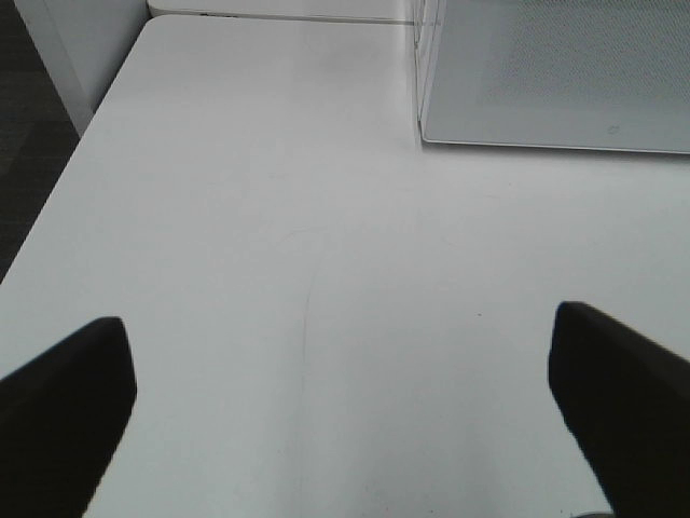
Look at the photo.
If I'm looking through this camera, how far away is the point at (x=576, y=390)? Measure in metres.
0.112 metres
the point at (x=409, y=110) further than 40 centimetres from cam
yes
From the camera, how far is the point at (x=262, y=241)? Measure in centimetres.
46.5 centimetres
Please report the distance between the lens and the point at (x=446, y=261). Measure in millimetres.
452 millimetres
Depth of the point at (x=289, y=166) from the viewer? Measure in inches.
20.7 inches
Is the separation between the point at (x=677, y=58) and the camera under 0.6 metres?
yes
